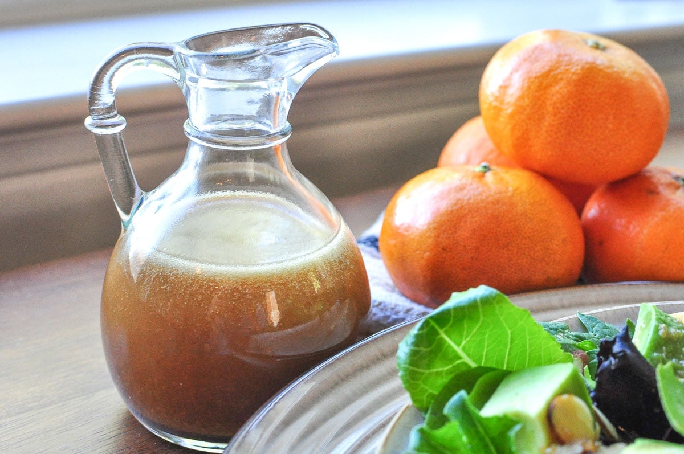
the green leafy lettuce near (472, 342) depth (from camera) = 31 centimetres
the glass pitcher handle near (117, 122)_width = 3 centimetres
est. length of the mandarin orange near (479, 232) = 7 centimetres
less depth (the glass pitcher handle near (117, 122) vs the mandarin orange near (479, 232)) = the glass pitcher handle
the glass pitcher handle near (117, 122) size along longest axis = 6 centimetres
